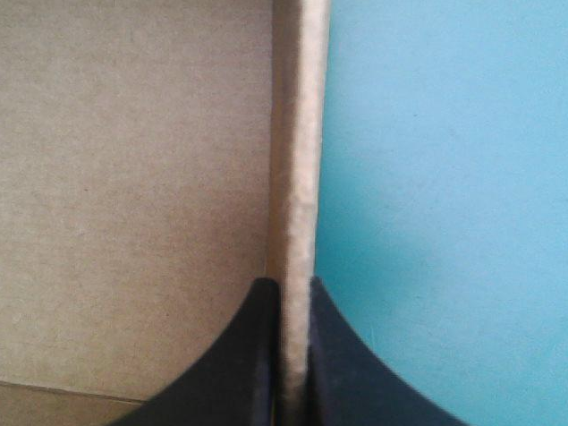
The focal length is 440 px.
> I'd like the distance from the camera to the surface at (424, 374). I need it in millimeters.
Roughly 191 millimeters from the viewpoint.
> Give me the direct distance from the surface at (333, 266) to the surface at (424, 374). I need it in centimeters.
Somewhere around 6 centimeters.
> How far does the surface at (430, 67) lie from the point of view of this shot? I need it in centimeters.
I'd say 18 centimeters.
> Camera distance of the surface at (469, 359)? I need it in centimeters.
Depth: 19 centimeters.
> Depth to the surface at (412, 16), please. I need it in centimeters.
Its depth is about 18 centimeters.
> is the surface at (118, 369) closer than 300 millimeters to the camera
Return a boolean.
True
